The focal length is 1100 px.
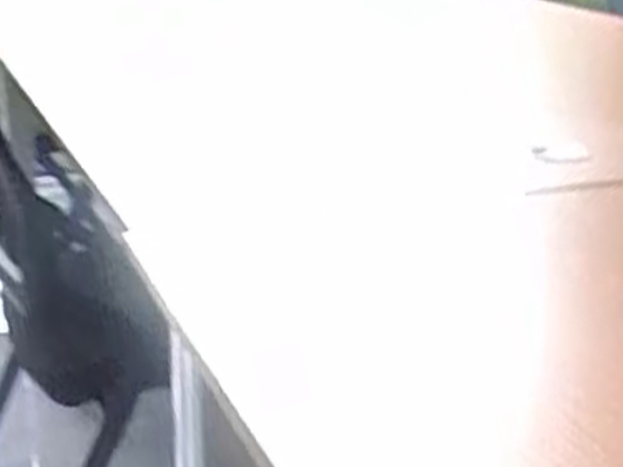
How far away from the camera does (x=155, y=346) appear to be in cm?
134.1

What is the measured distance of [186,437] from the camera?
921 mm

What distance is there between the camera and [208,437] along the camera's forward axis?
910mm

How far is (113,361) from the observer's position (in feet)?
4.513

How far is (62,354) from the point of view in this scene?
1.406 m

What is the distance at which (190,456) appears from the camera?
93.2 cm

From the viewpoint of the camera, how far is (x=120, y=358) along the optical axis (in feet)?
4.482
